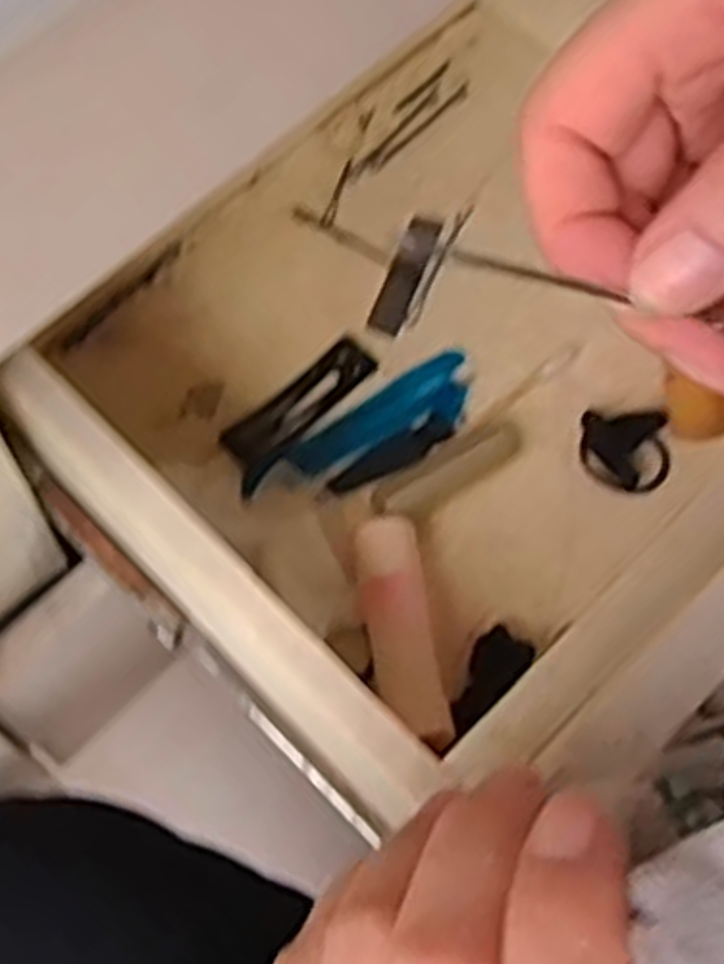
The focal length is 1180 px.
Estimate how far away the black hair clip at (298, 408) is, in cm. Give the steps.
Edge pixels: (241, 493), (376, 359)
Actual size ≈ 7.0 cm
Size in the image = √((376 − 241)² + (493 − 359)²) = 190 px
Depth = focal length × actual size ÷ size in the image = 1180 × 7.0 ÷ 190 = 43.5 cm
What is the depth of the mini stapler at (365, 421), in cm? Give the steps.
Edge pixels: (253, 489), (466, 375)
Actual size ≈ 8.8 cm
Size in the image = √((466 − 253)² + (489 − 375)²) = 242 px
Depth = focal length × actual size ÷ size in the image = 1180 × 8.8 ÷ 242 = 42.9 cm
